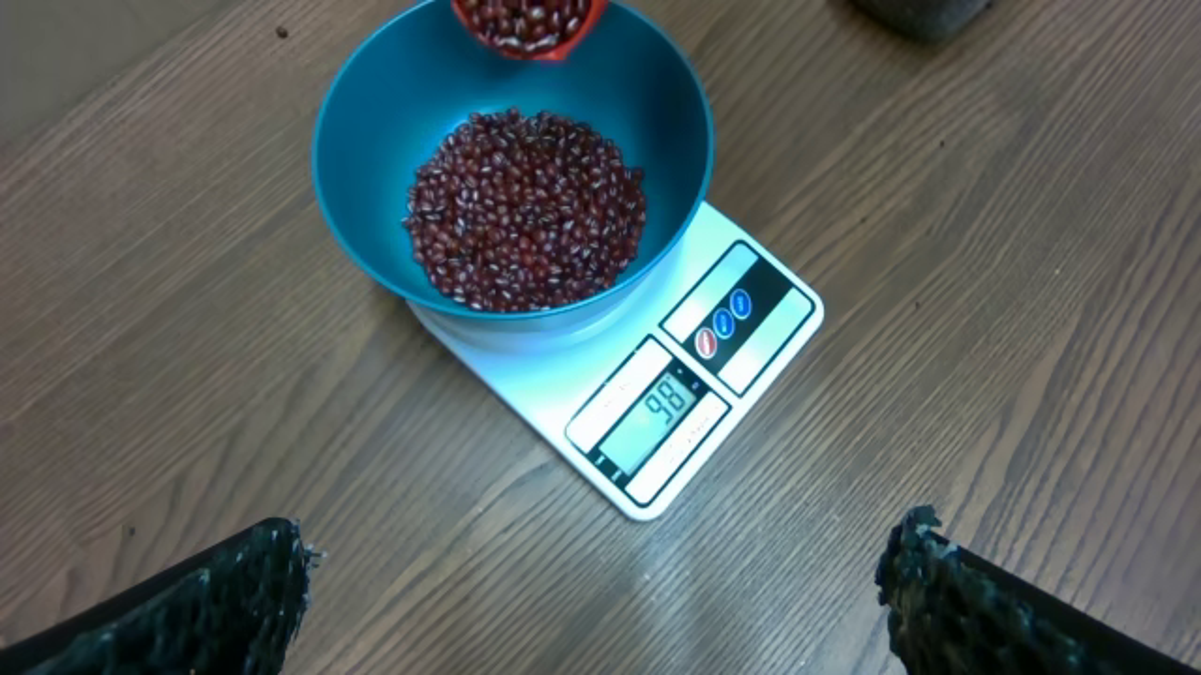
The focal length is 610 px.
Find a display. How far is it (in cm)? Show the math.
Position in the image: (665, 404)
Edge pixels: (613, 462), (683, 384)
Size in pixels = √((683 - 613)² + (462 - 384)²) = 105 px
Physical size ≈ 5.2 cm
Distance from the camera = focal length · physical size / size in pixels = 610 · 5.2 / 105 = 30.2 cm
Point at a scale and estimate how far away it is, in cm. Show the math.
Position in the image: (635, 383)
Edge pixels: (525, 421), (719, 215)
Size in pixels = √((719 - 525)² + (421 - 215)²) = 283 px
Physical size ≈ 15.0 cm
Distance from the camera = focal length · physical size / size in pixels = 610 · 15.0 / 283 = 32.3 cm
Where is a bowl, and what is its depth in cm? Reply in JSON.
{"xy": [419, 77], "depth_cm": 29.4}
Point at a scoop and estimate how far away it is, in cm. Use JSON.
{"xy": [552, 55], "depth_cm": 22.4}
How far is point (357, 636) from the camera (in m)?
0.285
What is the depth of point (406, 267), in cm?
28.9
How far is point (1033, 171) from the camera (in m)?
0.366
